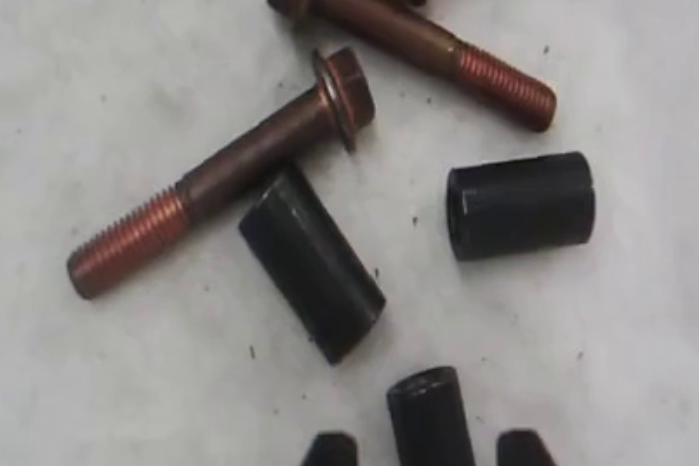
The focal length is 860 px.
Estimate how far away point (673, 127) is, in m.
0.192
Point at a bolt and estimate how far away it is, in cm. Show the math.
Position in the image: (334, 106)
Edges: (95, 297), (364, 76)
Span in pixels = sqrt((364 - 95)^2 + (297 - 76)^2) = 348 px
Real span: about 6.7 cm
Depth = focal length * real span / span in pixels = 860 * 6.7 / 348 = 16.6 cm
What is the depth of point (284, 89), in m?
0.175
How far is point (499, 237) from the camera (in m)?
0.172
